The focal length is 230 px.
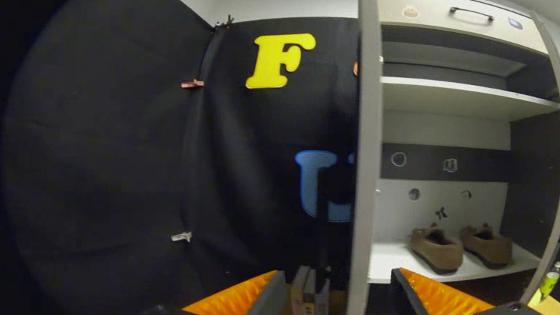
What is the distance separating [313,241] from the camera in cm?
90.5

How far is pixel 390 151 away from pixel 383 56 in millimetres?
339

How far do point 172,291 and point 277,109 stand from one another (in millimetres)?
994

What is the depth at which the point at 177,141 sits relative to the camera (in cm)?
90.2

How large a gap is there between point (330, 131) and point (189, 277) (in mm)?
963

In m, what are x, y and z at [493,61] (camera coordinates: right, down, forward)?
(0.583, -0.339, 0.387)

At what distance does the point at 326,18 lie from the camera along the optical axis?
0.92 meters

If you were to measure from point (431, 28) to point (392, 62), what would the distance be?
0.850 ft

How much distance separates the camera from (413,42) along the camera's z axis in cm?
44.6

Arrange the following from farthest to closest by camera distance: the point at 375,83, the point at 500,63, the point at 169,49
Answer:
the point at 169,49 → the point at 500,63 → the point at 375,83

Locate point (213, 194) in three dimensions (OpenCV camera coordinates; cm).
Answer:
(-29.9, 17.9, 97.0)

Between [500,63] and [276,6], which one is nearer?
[500,63]

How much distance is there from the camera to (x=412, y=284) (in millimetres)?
99

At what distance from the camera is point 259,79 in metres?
0.98

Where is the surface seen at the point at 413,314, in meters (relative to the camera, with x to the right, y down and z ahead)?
(0.059, 0.089, 0.073)

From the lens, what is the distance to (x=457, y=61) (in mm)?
478

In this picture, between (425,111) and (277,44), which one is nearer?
(425,111)

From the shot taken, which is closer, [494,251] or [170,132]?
[494,251]

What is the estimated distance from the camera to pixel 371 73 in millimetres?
150

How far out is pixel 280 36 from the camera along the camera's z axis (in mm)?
972

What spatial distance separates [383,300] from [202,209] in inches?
31.92

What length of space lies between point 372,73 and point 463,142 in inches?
25.20

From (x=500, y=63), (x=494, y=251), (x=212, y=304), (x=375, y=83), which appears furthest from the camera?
(x=500, y=63)
